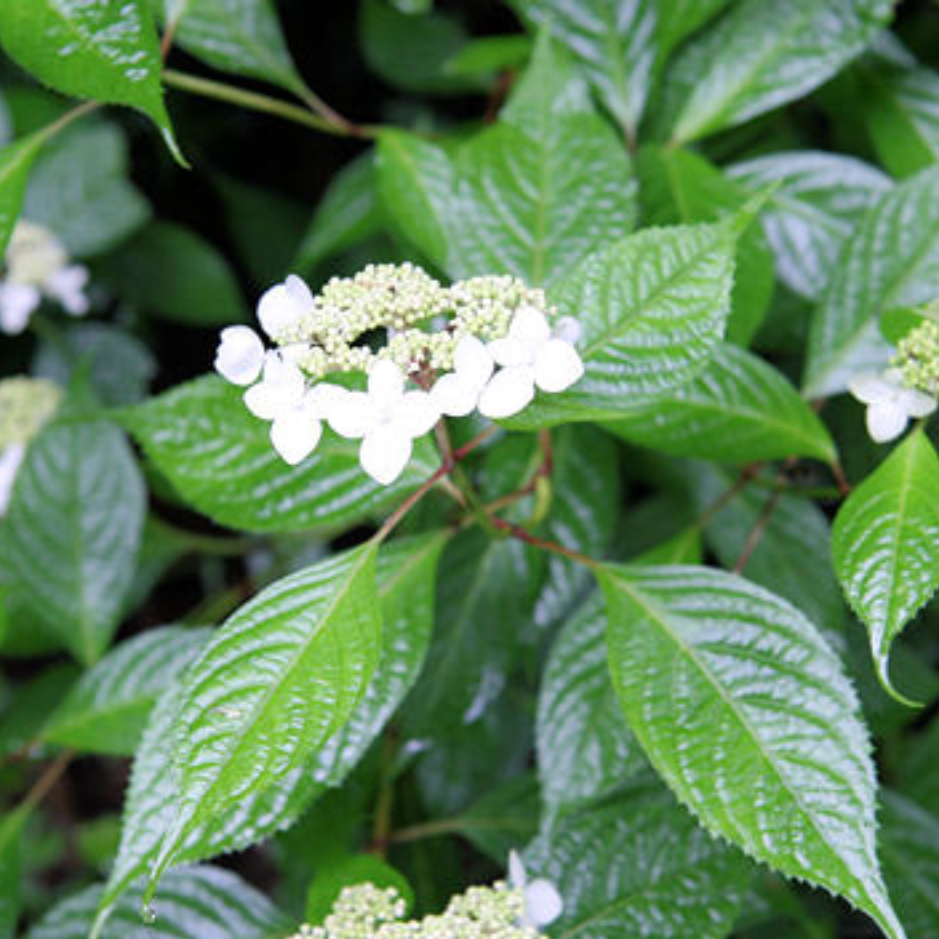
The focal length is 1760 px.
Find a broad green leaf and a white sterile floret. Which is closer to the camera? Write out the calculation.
Broad green leaf: pixel (318, 766), depth ≈ 43.0 cm
White sterile floret: pixel (380, 420), depth ≈ 38.4 cm
Comparison: 38.4 < 43.0
Closer to the camera: white sterile floret
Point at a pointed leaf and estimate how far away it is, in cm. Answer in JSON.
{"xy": [897, 542], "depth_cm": 39.6}
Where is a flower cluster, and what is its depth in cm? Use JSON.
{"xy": [396, 358], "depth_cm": 38.3}
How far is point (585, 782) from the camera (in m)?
0.45
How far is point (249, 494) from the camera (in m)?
0.45
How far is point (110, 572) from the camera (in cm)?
55.5
